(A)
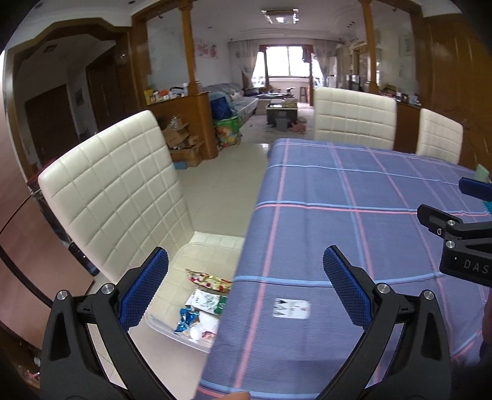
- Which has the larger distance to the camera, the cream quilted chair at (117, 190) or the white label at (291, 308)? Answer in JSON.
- {"result": "cream quilted chair"}
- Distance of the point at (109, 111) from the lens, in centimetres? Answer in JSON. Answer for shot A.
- {"result_cm": 237.1}
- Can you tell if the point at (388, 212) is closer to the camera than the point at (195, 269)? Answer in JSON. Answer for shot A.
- {"result": true}
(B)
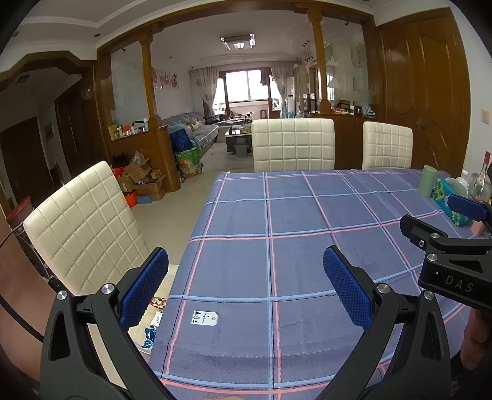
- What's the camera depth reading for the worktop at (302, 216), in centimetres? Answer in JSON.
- {"result_cm": 49.2}
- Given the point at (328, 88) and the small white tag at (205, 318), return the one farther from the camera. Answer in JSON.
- {"result": "point at (328, 88)"}
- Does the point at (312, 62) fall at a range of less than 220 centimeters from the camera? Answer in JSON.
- {"result": false}
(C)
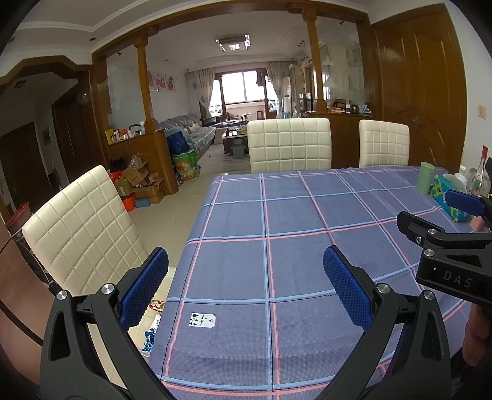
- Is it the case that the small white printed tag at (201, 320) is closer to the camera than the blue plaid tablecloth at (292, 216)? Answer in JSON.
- {"result": true}
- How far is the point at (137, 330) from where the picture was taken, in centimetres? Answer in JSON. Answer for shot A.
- {"result_cm": 74.7}
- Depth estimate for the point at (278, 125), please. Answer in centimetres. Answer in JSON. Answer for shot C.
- {"result_cm": 80.7}
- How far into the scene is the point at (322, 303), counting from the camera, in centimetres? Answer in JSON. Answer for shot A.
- {"result_cm": 20.1}
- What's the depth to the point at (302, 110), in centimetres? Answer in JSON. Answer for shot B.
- {"result_cm": 458.7}
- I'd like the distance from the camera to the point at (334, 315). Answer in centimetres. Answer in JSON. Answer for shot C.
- {"result_cm": 24.0}
